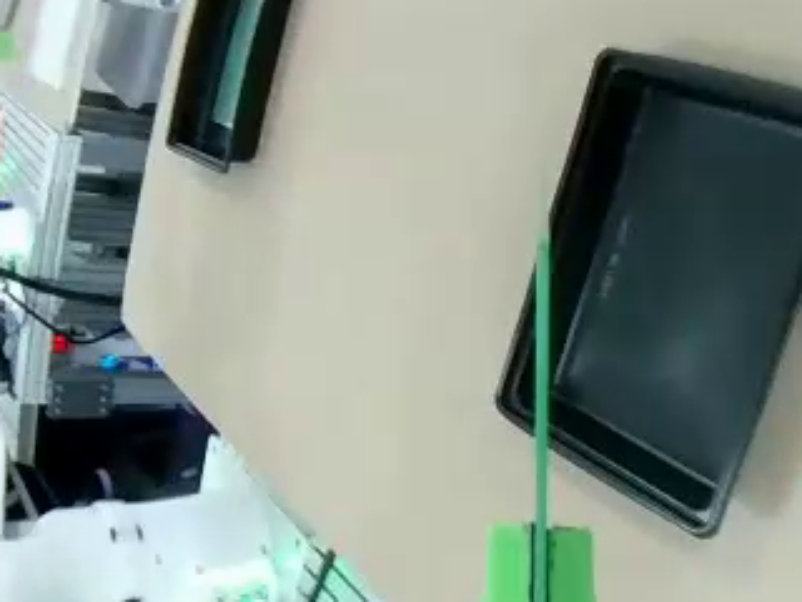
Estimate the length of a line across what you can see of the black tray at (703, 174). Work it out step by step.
True span ≈ 18.8 cm
Opposite edges: (600, 475), (733, 75)
Span in pixels = √((733 - 600)² + (475 - 75)²) = 422 px
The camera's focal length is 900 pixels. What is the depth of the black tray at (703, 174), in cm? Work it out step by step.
Distance = focal length × true span / span in pixels = 900 × 18.8 / 422 = 40.1 cm
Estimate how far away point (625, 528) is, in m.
0.433
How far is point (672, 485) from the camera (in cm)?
39.1
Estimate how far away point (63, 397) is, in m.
1.815
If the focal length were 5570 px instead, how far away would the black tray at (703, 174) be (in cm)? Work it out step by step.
Distance = focal length × true span / span in pixels = 5570 × 18.8 / 422 = 248.1 cm
